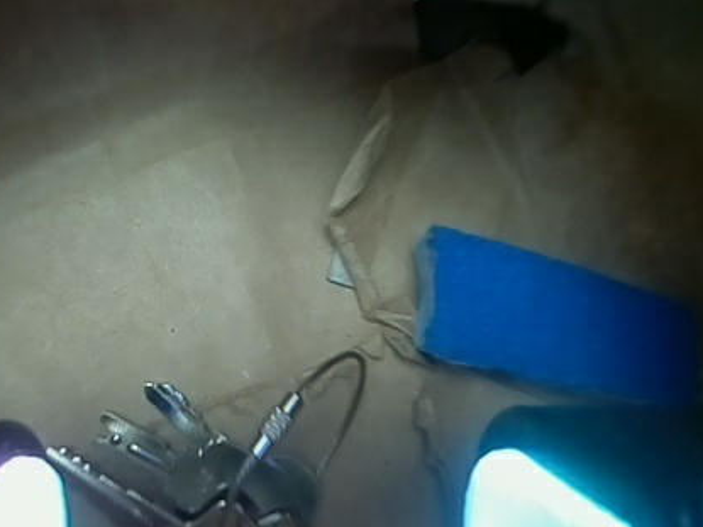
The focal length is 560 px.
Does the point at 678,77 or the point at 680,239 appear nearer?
the point at 678,77

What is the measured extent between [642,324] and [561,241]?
29 mm

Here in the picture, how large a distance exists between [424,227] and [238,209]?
0.049 m

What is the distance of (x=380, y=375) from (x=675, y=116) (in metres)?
0.085

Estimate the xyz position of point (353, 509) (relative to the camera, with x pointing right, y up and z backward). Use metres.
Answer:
(0.001, -0.060, -0.136)

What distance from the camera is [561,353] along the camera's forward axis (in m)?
0.131

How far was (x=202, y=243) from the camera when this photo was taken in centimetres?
13.6

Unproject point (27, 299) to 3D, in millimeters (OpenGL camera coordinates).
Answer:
(-75, -8, -121)

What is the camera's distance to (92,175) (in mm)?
129

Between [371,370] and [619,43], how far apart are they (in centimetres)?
8.8

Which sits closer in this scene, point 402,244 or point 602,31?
point 602,31

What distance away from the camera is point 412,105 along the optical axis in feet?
0.500

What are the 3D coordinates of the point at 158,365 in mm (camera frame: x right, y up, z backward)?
(-45, -24, -128)

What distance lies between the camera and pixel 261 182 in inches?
5.61

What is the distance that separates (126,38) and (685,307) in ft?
0.481

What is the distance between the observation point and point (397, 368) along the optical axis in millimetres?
145

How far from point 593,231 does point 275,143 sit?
0.279 feet

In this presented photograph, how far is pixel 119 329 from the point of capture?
0.416ft

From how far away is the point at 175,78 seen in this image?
0.444 ft

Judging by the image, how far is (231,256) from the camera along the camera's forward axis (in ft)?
0.451
